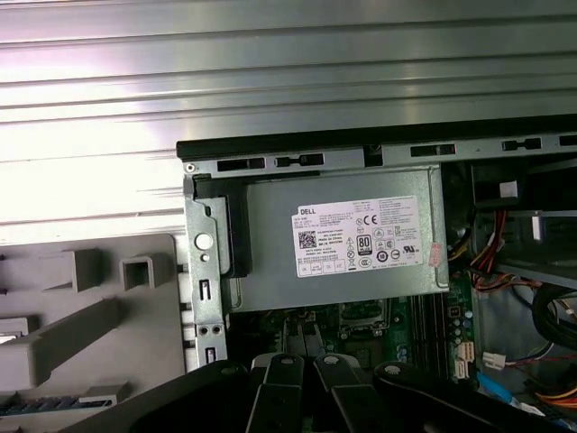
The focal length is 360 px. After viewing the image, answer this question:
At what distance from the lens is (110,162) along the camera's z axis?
365mm

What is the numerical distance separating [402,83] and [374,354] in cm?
28.2

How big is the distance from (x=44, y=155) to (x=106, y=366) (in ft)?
0.74

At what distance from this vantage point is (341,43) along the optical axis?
14.56 inches

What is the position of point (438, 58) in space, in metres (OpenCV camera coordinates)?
(0.160, -0.174, 0.373)

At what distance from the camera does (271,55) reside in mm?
368

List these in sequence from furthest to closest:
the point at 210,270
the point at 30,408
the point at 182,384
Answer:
the point at 30,408
the point at 210,270
the point at 182,384

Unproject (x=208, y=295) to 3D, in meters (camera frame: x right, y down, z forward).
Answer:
(-0.043, 0.040, 0.198)

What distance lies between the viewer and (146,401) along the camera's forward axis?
0.284ft

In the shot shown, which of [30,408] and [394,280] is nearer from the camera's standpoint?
[394,280]

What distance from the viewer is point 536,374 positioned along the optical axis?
0.38 m

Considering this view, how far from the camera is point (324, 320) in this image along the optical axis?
357 millimetres

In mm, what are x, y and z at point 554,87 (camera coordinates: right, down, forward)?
(286, -146, 378)

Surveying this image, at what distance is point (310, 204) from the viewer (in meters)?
0.21

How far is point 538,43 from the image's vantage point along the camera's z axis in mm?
376

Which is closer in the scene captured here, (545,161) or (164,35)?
(545,161)

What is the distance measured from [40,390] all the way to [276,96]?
0.38 metres

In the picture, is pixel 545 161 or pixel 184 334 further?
pixel 184 334

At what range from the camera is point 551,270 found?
28.8 cm

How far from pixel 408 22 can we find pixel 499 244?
0.806 feet

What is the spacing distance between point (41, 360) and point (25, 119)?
10.19 inches

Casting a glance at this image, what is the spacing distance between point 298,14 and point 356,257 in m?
0.28

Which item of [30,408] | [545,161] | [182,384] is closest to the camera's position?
[182,384]
